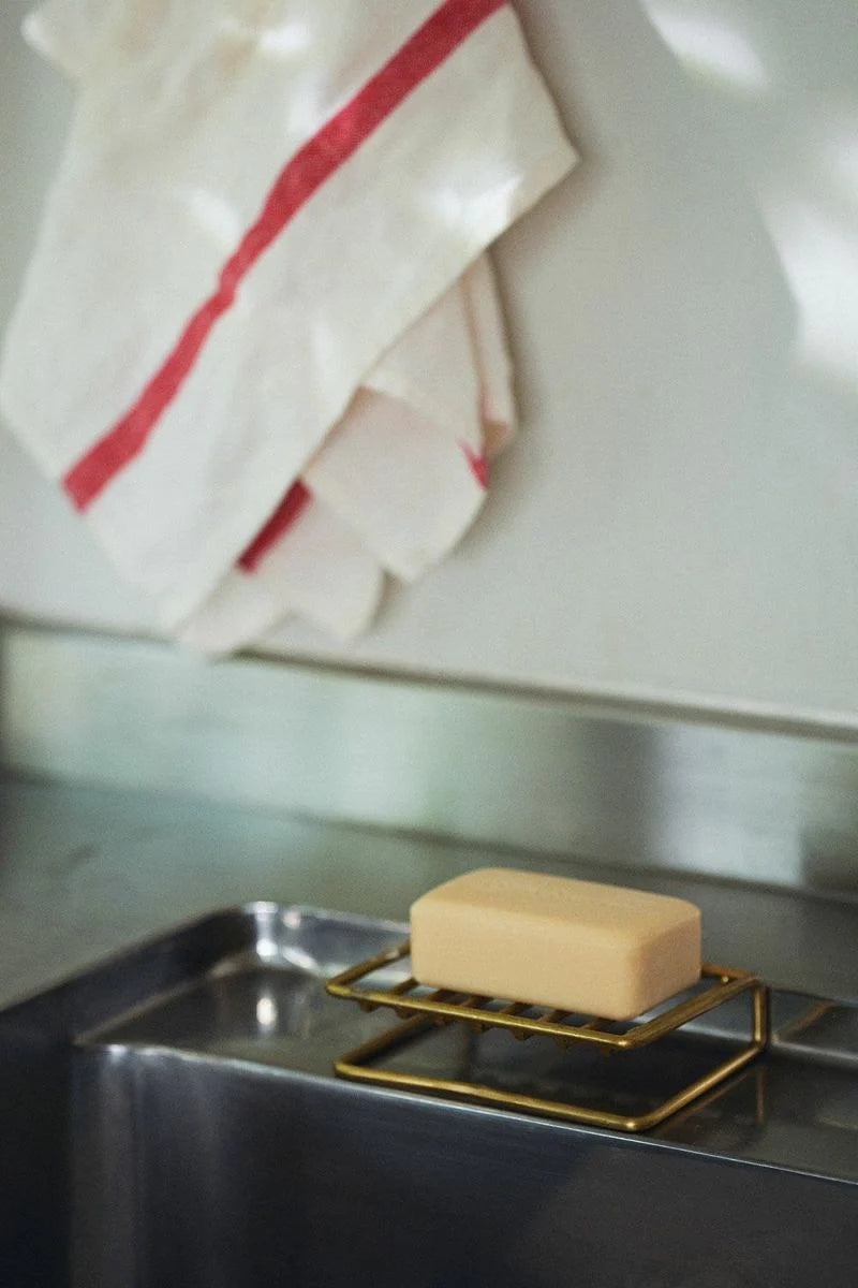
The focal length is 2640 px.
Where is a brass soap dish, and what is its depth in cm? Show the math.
Position in the image: (535, 1025)
Opposite edges: (330, 994), (763, 1049)
Size in pixels = sqrt((763 - 330)^2 + (1049 - 994)^2) = 436 px
Physical size: about 12.5 cm
Distance = focal length * physical size / size in pixels = 2640 * 12.5 / 436 = 75.7 cm
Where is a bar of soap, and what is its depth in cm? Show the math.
Position in the image: (555, 942)
Opposite edges: (413, 927), (698, 955)
Size in pixels = sqrt((698 - 413)^2 + (955 - 927)^2) = 286 px
Physical size: about 8.2 cm
Distance = focal length * physical size / size in pixels = 2640 * 8.2 / 286 = 75.7 cm
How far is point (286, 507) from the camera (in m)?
0.959
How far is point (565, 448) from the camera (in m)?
0.925
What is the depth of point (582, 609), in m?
0.937
